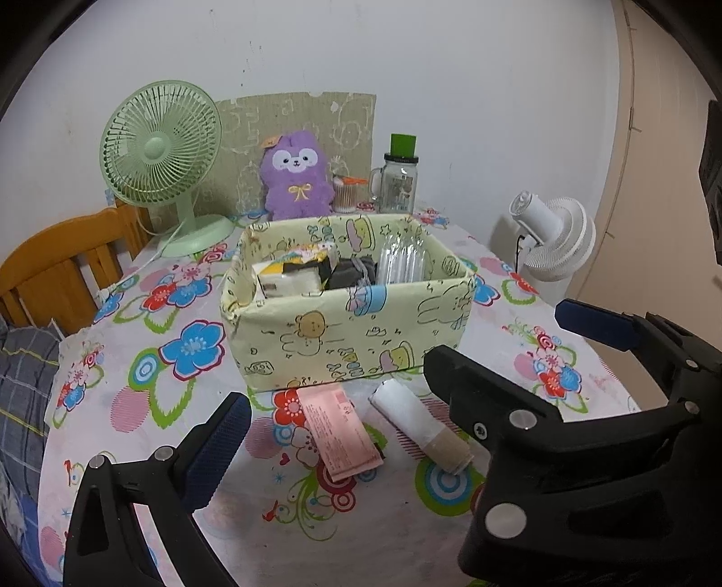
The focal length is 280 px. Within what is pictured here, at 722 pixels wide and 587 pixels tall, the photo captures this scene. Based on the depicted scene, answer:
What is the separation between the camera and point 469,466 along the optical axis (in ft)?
0.606

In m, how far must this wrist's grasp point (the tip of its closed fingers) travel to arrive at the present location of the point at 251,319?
0.088

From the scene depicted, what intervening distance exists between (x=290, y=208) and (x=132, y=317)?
340 millimetres

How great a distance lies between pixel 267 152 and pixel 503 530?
618mm

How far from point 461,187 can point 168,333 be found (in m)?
0.776

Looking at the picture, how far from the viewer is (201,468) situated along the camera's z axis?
67mm

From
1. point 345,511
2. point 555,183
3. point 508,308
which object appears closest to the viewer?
point 345,511

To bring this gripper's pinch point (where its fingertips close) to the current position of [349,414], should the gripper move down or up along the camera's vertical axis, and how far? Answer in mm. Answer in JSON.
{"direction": "down", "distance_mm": 43}

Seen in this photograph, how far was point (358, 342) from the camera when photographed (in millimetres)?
209

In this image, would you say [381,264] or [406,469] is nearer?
[406,469]

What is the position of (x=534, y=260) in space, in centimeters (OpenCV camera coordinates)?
(50.4, -16.4, 70.1)

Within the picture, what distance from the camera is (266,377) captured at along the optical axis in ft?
0.695

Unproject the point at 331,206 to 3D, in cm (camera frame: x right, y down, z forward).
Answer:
(-7.3, -24.7, 59.3)

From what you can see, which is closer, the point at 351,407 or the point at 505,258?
the point at 351,407

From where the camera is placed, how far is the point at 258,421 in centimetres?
20.7

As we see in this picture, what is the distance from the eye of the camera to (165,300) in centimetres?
32.6

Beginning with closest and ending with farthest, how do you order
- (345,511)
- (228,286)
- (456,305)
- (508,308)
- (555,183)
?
(345,511) → (228,286) → (456,305) → (508,308) → (555,183)

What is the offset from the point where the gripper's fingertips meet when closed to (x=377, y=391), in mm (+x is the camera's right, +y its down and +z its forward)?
(11, 28, 94)

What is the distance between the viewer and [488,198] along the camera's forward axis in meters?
0.748

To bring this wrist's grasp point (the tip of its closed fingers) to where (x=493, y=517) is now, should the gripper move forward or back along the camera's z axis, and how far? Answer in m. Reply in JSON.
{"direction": "back", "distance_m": 0.093}

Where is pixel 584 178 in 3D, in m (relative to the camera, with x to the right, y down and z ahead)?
(0.917, -0.570, 0.772)

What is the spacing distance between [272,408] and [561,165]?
1.135 m

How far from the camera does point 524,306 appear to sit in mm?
353

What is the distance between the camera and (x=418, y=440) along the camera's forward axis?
0.191 m

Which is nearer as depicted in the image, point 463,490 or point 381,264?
point 463,490

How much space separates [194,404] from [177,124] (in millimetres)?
382

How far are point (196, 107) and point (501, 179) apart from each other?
0.819 metres
